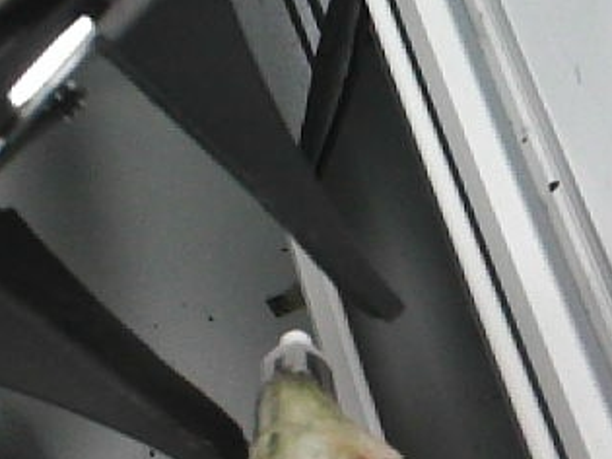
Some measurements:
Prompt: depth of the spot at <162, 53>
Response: 15.2 cm

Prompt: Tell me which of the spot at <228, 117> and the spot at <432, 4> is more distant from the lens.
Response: the spot at <432, 4>

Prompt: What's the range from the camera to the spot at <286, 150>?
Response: 16.1 cm

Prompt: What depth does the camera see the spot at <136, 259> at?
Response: 124.0 cm

